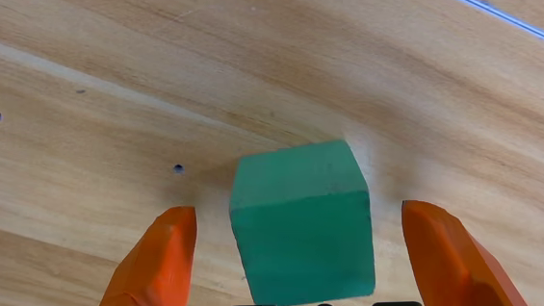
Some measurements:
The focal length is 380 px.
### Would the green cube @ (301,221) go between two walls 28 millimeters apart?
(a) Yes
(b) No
b

